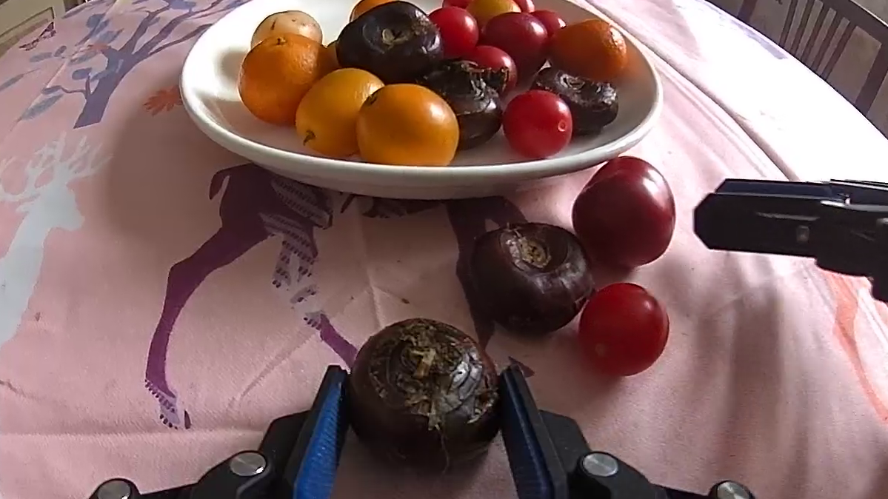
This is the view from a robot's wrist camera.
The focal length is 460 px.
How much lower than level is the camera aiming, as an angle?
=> About 50°.
